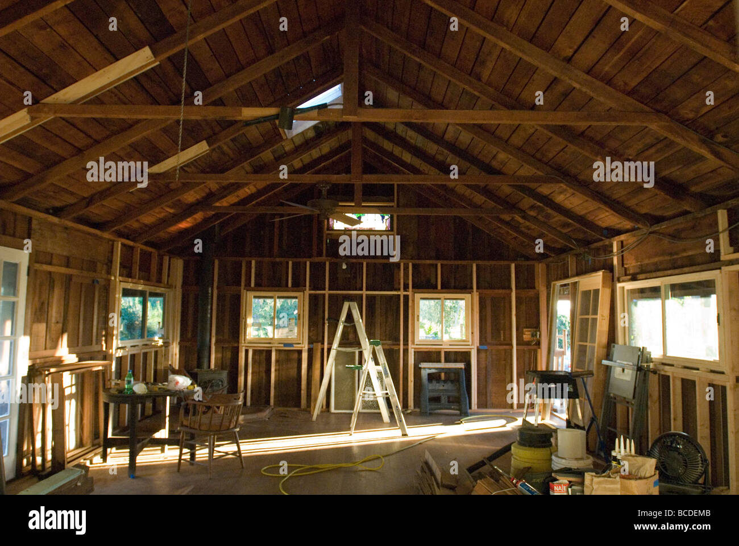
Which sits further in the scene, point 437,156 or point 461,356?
point 461,356

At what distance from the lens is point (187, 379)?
6.66 metres

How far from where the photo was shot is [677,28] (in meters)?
3.39

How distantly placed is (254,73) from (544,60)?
296 cm

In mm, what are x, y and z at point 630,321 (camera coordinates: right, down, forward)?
(3527, 656, 6633)

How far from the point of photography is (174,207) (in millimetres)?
7879

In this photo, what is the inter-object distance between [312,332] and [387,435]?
2970 mm

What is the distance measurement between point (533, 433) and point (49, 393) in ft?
17.4

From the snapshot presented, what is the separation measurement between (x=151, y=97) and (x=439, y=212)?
184 inches

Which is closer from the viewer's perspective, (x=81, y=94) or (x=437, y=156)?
(x=81, y=94)

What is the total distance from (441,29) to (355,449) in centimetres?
530

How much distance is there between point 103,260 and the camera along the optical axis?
7148mm

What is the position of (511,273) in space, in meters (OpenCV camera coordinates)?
(2.86, 0.01, 9.89)

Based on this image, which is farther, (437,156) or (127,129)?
(437,156)

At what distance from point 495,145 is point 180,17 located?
3729mm

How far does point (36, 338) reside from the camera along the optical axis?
5.62m

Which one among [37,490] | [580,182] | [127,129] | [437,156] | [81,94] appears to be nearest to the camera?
[37,490]

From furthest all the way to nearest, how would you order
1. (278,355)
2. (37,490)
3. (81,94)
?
(278,355) > (81,94) > (37,490)

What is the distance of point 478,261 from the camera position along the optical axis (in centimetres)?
977

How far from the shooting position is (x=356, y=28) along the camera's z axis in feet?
17.1

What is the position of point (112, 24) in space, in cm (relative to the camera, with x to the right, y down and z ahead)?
(-205, -198, 392)

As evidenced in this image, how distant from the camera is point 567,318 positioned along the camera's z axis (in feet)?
41.5

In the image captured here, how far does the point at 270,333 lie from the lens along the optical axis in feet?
32.1
